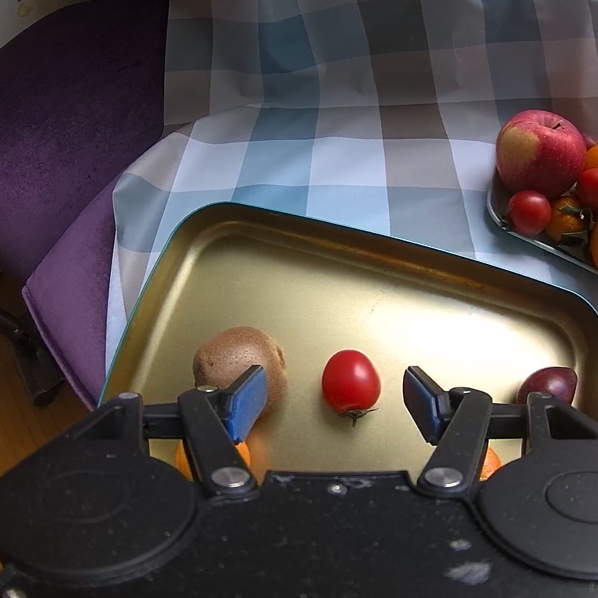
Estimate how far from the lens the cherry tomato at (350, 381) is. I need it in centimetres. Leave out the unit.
19.8
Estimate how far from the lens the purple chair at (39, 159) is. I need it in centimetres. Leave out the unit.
24.9
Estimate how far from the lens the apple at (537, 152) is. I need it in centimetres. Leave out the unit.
22.5
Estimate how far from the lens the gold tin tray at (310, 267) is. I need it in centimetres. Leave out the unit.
25.6
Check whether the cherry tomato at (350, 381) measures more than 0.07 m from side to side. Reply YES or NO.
NO
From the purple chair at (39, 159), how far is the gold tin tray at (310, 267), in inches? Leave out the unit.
11.7
